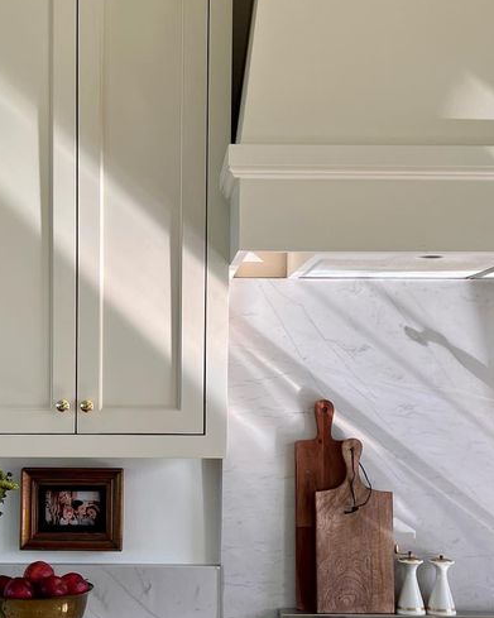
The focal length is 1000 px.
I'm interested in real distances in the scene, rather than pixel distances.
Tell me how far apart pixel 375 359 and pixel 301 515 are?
1.31ft

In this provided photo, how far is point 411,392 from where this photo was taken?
235 cm

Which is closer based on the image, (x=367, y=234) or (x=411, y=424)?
(x=367, y=234)

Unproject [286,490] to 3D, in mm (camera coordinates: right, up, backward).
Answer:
(91, -423, -2325)

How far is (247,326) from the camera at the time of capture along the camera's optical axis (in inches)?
92.2

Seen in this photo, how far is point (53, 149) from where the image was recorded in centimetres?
203

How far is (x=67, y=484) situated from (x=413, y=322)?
89 cm

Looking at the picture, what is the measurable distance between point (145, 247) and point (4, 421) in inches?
18.1

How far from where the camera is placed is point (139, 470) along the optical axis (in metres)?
2.33

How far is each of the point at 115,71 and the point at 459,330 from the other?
98cm

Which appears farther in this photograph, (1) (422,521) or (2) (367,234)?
(1) (422,521)

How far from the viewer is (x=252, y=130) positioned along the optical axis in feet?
6.06

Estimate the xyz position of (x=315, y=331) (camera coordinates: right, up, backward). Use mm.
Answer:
(159, -54, -2351)

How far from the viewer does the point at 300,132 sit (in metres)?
1.85

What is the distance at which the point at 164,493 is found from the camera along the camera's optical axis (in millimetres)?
2329

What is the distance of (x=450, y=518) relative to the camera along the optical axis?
234cm

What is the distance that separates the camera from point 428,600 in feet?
7.52

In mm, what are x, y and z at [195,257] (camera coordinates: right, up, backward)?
(-107, 106, -2059)

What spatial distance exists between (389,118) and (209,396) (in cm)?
65

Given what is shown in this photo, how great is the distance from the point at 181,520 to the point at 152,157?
2.80 feet

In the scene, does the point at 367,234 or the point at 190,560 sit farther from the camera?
the point at 190,560
